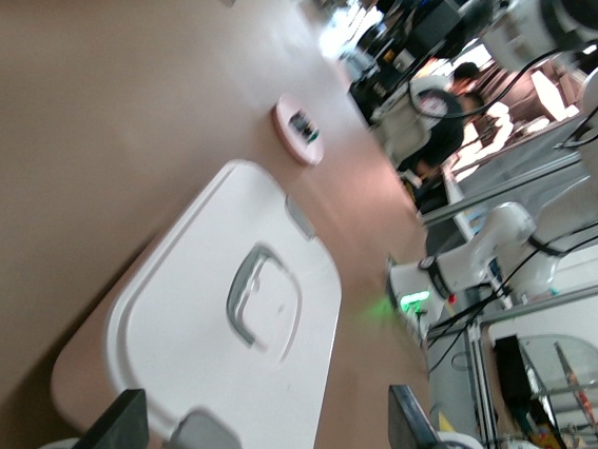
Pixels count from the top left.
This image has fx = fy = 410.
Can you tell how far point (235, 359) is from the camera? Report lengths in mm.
344 millimeters
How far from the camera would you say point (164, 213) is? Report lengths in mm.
561 millimeters
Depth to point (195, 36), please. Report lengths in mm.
833 millimeters
